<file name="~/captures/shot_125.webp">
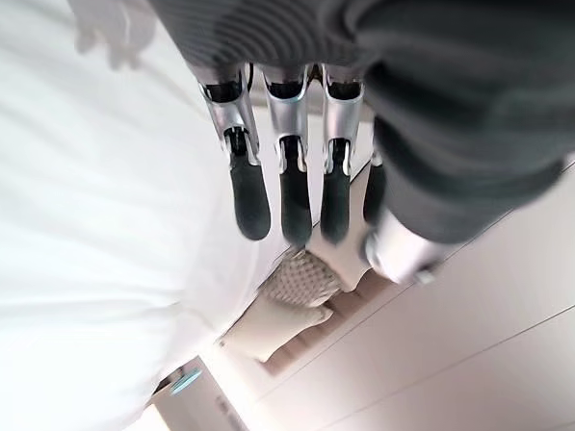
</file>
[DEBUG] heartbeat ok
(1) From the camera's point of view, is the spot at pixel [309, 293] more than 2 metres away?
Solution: No.
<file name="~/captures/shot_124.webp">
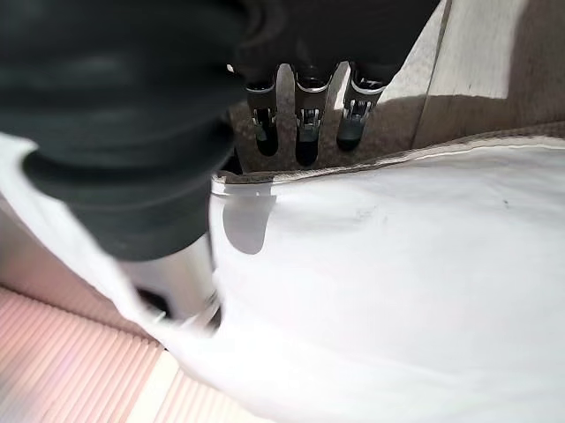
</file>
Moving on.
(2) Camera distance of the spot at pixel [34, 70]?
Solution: It's roughly 0.099 metres from the lens.
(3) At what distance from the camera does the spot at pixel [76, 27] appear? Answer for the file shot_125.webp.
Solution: 0.287 metres from the camera.
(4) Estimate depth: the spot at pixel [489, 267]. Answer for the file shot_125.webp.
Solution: I'd say 1.023 metres.
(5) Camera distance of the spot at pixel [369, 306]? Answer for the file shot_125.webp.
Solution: Its depth is about 1.198 metres.
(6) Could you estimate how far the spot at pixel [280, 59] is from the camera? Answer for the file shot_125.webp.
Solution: The depth is 0.095 metres.
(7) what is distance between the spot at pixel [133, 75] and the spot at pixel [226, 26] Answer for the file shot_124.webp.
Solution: Straight line: 0.039 metres.
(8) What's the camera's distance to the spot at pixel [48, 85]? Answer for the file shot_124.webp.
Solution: The camera is 0.103 metres from the spot at pixel [48, 85].
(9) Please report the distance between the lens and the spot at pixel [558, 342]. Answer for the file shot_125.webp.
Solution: The depth is 0.968 metres.
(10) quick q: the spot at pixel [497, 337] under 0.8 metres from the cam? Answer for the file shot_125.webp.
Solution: No.
